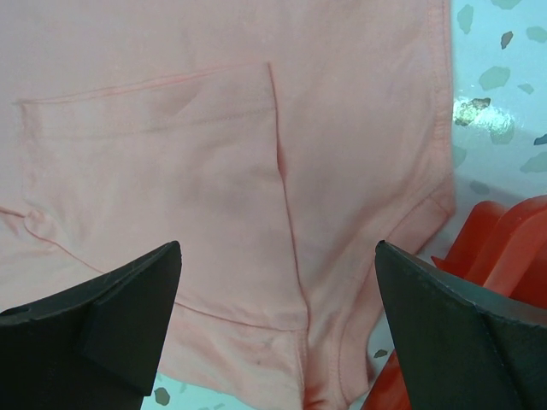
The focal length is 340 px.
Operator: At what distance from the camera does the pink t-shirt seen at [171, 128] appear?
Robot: 0.220 meters
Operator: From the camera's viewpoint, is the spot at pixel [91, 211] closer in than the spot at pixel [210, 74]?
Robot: no
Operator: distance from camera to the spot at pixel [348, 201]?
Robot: 0.214 meters
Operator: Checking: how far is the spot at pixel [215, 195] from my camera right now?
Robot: 0.227 meters
